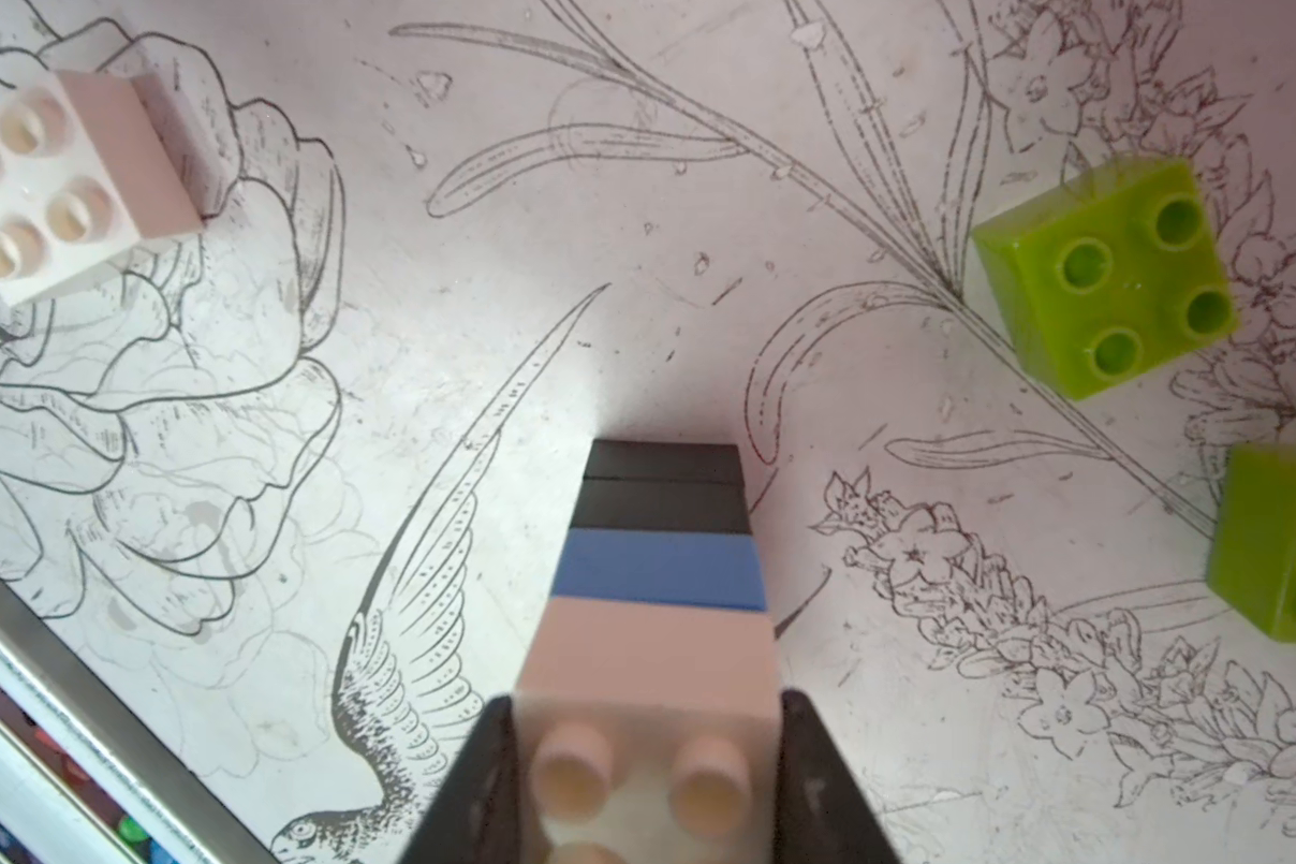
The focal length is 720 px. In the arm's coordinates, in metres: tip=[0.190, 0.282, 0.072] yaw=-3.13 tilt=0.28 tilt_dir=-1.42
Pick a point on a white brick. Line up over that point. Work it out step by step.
White brick: pixel (651, 822)
Spot straight below the gripper: (648, 738)
Offset right in the image ≈ 0.001 m
Offset up in the image ≈ -0.001 m
Image right, in the arm's axes = (cos(yaw), sin(yaw)) = (cos(-3.13), sin(-3.13)) = (-1.000, -0.012)
Image up, in the arm's axes = (-sin(yaw), cos(yaw)) = (0.012, -1.000)
Move = offset right * image right + offset up * image up = 0.001 * (-1.000, -0.012) + (-0.001) * (0.012, -1.000) = (-0.001, 0.001) m
Goal = tip + move = (0.190, 0.282) + (-0.001, 0.001) = (0.189, 0.283) m
Distance to move = sqrt((-0.001)^2 + 0.001^2) = 0.001 m
Lined up before moving (within 0.02 m)? 0.001 < 0.02, so yes
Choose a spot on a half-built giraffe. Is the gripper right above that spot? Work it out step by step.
Half-built giraffe: pixel (656, 572)
Spot straight below the gripper: (648, 738)
Offset right in the image ≈ 0.000 m
Offset up in the image ≈ 0.012 m
Image right, in the arm's axes = (cos(yaw), sin(yaw)) = (cos(-3.13), sin(-3.13)) = (-1.000, -0.012)
Image up, in the arm's axes = (-sin(yaw), cos(yaw)) = (0.012, -1.000)
Move = offset right * image right + offset up * image up = 0.000 * (-1.000, -0.012) + 0.012 * (0.012, -1.000) = (0.000, -0.012) m
Goal = tip + move = (0.190, 0.282) + (0.000, -0.012) = (0.190, 0.270) m
Distance to move = sqrt(0.000^2 + (-0.012)^2) = 0.012 m
Lined up (within 0.02 m)? 0.012 < 0.02, so yes
